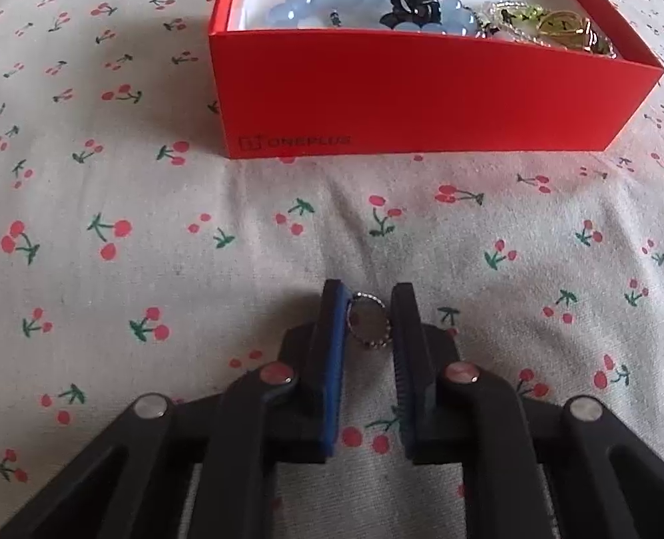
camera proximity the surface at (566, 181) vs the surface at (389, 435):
surface at (389, 435)
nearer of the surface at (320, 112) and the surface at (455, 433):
surface at (455, 433)
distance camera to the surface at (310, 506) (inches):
3.6
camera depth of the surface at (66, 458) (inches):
3.4
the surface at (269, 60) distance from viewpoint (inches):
4.2
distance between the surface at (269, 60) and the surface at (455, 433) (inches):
4.1
